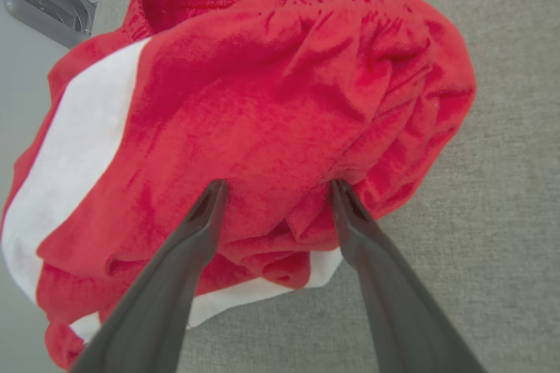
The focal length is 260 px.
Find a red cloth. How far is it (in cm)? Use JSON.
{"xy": [299, 89], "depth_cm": 8.5}
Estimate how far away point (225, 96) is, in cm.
9.6
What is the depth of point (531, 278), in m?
0.095
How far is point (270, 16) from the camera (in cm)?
8.1
